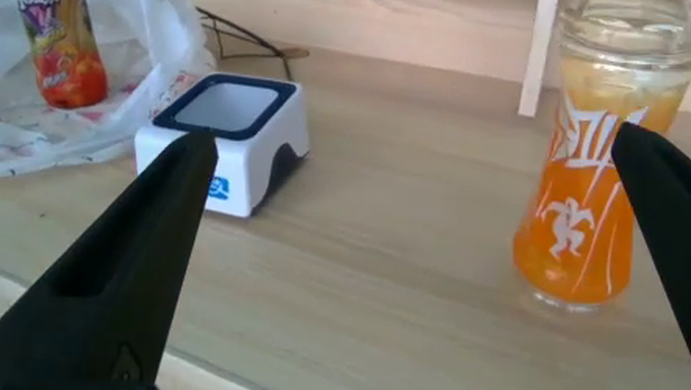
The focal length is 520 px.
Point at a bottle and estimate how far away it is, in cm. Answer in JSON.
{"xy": [630, 30], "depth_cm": 22.5}
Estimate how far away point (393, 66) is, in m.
0.687
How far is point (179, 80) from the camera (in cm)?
51.3
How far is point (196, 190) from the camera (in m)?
0.107
